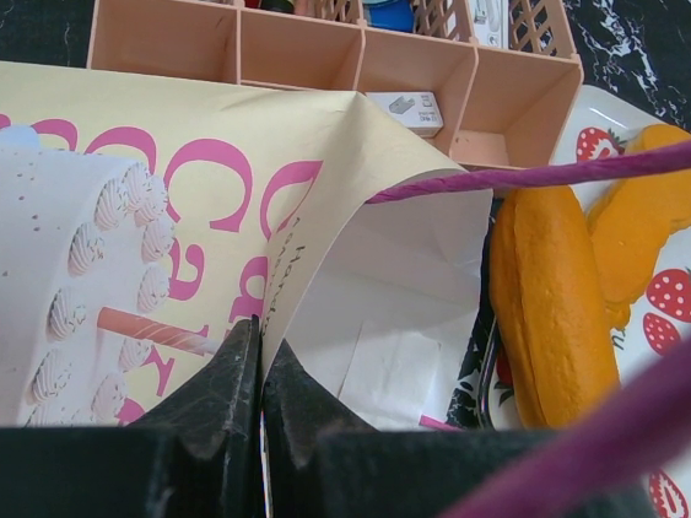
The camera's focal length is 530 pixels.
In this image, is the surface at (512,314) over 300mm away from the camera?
yes
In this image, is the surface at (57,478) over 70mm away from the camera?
no
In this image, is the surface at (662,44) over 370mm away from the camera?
yes
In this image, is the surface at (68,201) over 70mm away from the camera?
yes
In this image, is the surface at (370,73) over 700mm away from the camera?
no
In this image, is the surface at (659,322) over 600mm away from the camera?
no
